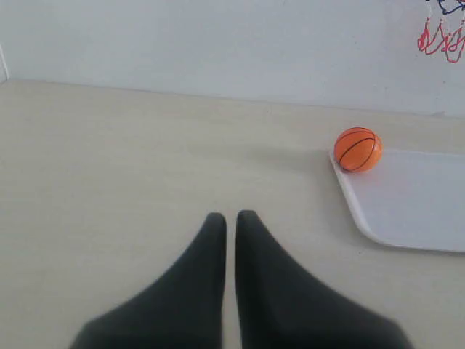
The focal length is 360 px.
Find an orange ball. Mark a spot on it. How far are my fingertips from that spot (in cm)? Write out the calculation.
Where the fingertips would meet: at (236, 253), depth ≈ 12.0 cm
Orange ball: at (357, 145), depth ≈ 46.1 cm
Forward = object depth - fingertip depth = 46.1 - 12.0 = 34.1 cm
Right of the fingertips ≈ 16.1 cm
Down from the fingertips ≈ -4.8 cm
Total distance = √(forward² + right² + down²) = √(34.1² + 16.1² + (-4.8)²) = 38.0 cm
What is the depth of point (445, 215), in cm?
42.6
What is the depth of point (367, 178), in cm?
48.1
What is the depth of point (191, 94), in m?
0.68
